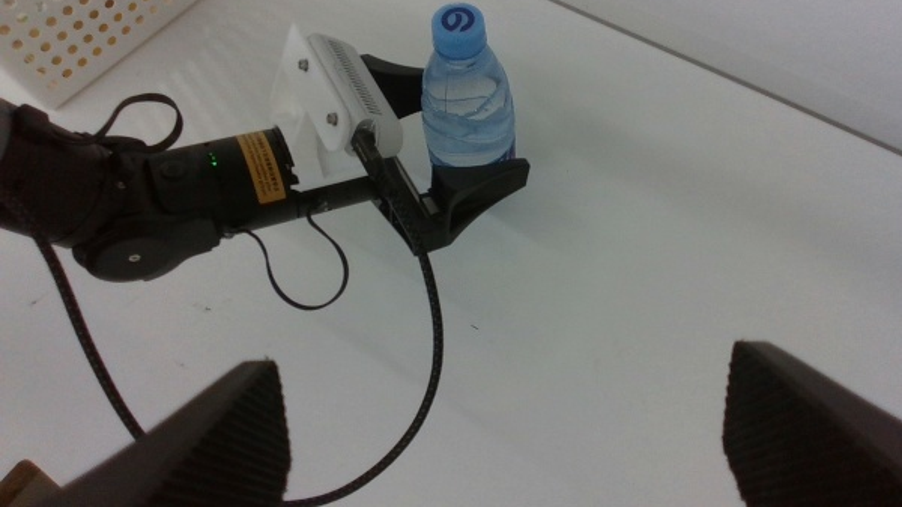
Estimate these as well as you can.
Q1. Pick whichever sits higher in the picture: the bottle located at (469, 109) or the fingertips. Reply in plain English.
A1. The bottle located at (469, 109) is higher in the picture.

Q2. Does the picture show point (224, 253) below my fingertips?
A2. No.

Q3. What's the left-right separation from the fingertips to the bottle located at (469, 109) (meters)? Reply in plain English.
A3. The arm's lateral step to align the jaws with the bottle located at (469, 109) is 0.013 m left.

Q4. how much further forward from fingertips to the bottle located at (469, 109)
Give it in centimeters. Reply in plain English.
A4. Only counting the approach direction, the bottle located at (469, 109) is forward of the fingertip plane by 34.9 cm.

